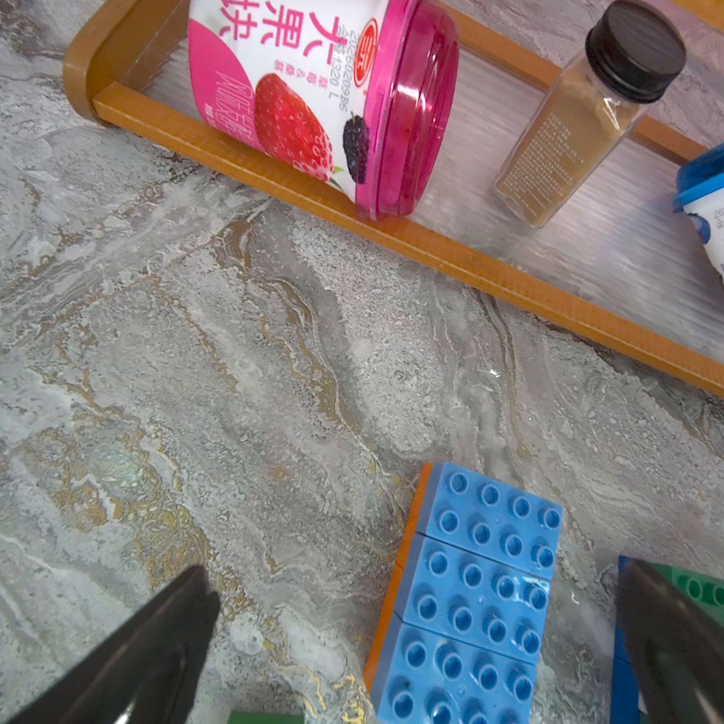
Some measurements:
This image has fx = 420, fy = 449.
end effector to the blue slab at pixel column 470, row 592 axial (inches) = 2.1
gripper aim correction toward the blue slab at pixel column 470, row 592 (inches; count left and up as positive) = [-0.9, -3.2]
